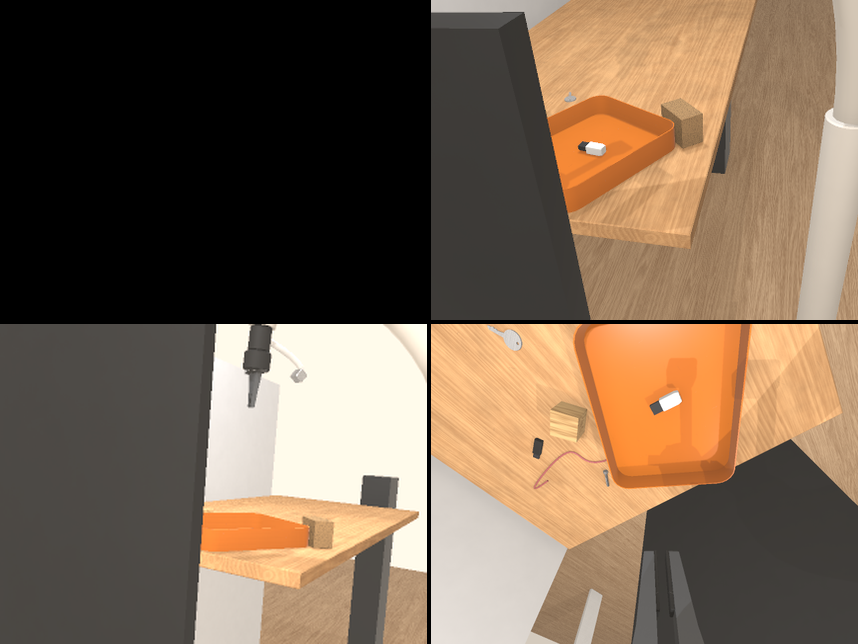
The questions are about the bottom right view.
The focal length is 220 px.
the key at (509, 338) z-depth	0.324 m
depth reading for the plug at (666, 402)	0.344 m
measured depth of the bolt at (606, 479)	0.464 m
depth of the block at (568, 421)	0.351 m
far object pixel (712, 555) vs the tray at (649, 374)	pixel (712, 555)
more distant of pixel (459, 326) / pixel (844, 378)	pixel (844, 378)
